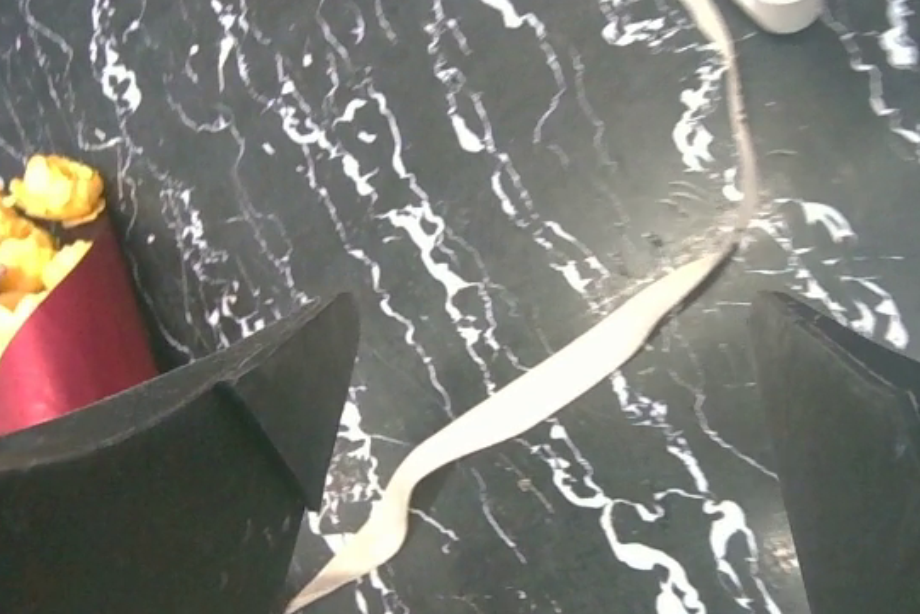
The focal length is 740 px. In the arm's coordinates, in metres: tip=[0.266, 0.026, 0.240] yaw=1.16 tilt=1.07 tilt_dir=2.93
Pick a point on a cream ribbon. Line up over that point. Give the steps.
Cream ribbon: at (597, 352)
Going straight down, the gripper lands at: (695, 321)
Gap right in the picture ≈ -0.050 m
Gap up in the picture ≈ -0.015 m
Picture right, in the arm's axes = (cos(yaw), sin(yaw)) = (cos(1.16), sin(1.16)) = (0.399, 0.917)
Picture up, in the arm's axes = (-sin(yaw), cos(yaw)) = (-0.917, 0.399)
Move = gap right × picture right + gap up × picture up = -0.050 × (0.399, 0.917) + (-0.015) × (-0.917, 0.399) = (-0.006, -0.052) m
Target = tip + move = (0.266, 0.026) + (-0.006, -0.052) = (0.260, -0.026) m
Length of the move = √((-0.006)² + (-0.052)²) = 0.052 m
Lined up before moving (within 0.02 m)? 0.052 ≥ 0.02, so no
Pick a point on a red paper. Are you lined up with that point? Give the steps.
Red paper: at (75, 359)
Going straight down, the gripper lands at: (695, 321)
Gap right in the picture ≈ -0.319 m
Gap up in the picture ≈ -0.019 m
Picture right, in the arm's axes = (cos(yaw), sin(yaw)) = (cos(1.16), sin(1.16)) = (0.399, 0.917)
Picture up, in the arm's axes = (-sin(yaw), cos(yaw)) = (-0.917, 0.399)
Move = gap right × picture right + gap up × picture up = -0.319 × (0.399, 0.917) + (-0.019) × (-0.917, 0.399) = (-0.110, -0.300) m
Target = tip + move = (0.266, 0.026) + (-0.110, -0.300) = (0.156, -0.274) m
Length of the move = √((-0.110)² + (-0.300)²) = 0.320 m
Lined up (within 0.02 m)? 0.320 ≥ 0.02, so no
